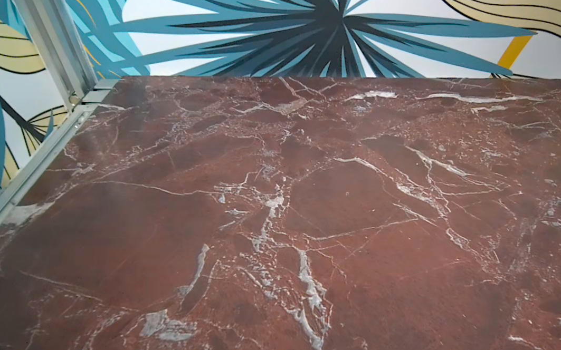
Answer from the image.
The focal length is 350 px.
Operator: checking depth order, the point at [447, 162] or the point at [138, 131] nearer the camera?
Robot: the point at [447, 162]
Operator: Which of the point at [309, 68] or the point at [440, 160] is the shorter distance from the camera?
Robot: the point at [440, 160]
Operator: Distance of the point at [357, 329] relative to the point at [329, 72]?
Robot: 321 mm
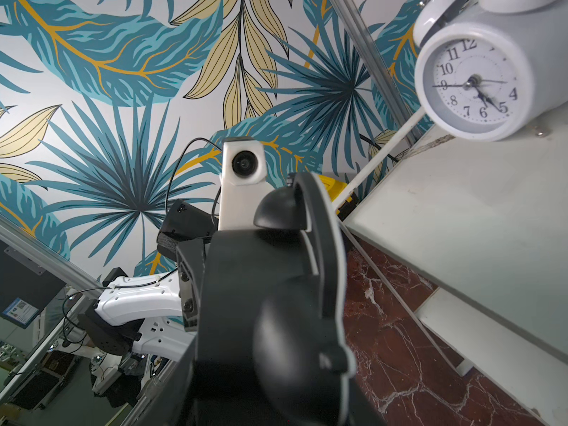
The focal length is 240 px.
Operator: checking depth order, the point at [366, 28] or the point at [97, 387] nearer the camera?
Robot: the point at [366, 28]
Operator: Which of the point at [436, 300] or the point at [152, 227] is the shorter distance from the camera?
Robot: the point at [436, 300]
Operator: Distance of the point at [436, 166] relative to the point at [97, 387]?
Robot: 1535 mm
